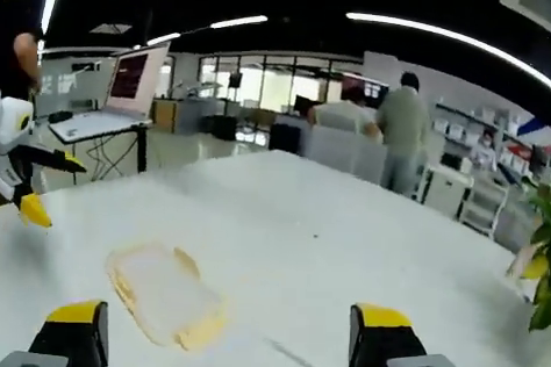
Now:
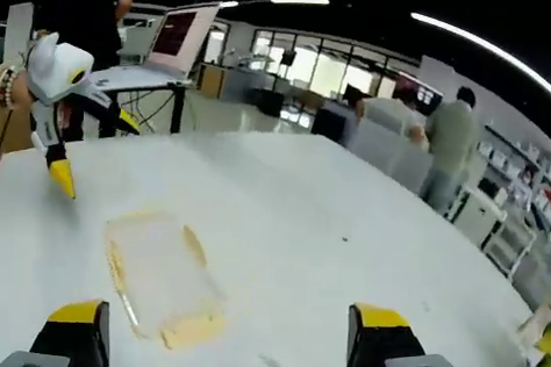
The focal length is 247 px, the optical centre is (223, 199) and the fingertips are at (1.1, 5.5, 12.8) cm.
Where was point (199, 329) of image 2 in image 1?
[208, 329]
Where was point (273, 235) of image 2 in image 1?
[254, 243]
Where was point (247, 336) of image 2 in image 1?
[250, 327]
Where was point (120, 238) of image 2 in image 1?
[122, 266]
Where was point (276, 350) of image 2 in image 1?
[280, 334]
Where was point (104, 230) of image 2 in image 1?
[103, 264]
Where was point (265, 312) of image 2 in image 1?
[262, 306]
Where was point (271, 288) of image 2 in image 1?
[262, 286]
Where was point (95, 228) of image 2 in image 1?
[96, 263]
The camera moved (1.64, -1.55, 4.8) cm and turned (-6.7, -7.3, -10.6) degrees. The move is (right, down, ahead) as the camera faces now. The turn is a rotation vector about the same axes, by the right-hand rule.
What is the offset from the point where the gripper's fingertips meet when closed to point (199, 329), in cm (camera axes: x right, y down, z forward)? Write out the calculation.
Match in image 1: (208, 329)
Lens distortion: large, but it has little effect on this depth
Without the rotation = (208, 329) rotated by (6.7, 7.3, 10.6) degrees = (220, 292)
Shift in y = 292 - 329 = -37 px
Pixels from centre = 292 - 199 = 93 px
Depth = (focal length × move down - pixels from centre × move ahead) / shift = (247 × (-1.55) - 93 × 4.8) / (-37) = (-382.85 - 446.4) / (-37) = -829.25 / (-37) = 22.4 cm
Right of the camera ≈ -2.4 cm
Down from the camera ≈ 13.2 cm
Offset = (right, down, depth) - fingertips = (-2.4, 13.2, 22.4) - (1.1, 5.5, 12.8) = (-3.5, 7.7, 9.6) cm
Between the fingers? no
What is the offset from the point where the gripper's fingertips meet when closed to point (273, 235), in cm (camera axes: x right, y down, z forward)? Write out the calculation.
Match in image 1: (254, 243)
Lens distortion: small
Without the rotation = (254, 243) rotated by (6.7, 7.3, 10.6) degrees = (280, 222)
Shift in y = 222 - 235 = -13 px
Pixels from centre = 222 - 199 = 23 px
Depth = (focal length × move down - pixels from centre × move ahead) / shift = (247 × (-1.55) - 23 × 4.8) / (-13) = (-382.85 - 110.4) / (-13) = -493.25 / (-13) = 37.9 cm
Right of the camera = (x - centre x) × depth / focal length = (273 - 223) × 37.9 / 247 = 7.7 cm
Down from the camera = (y - centre y) × depth / focal length = (235 - 199) × 37.9 / 247 = 5.5 cm
Offset = (right, down, depth) - fingertips = (7.7, 5.5, 37.9) - (1.1, 5.5, 12.8) = (6.6, 0.0, 25.1) cm
Between the fingers? no
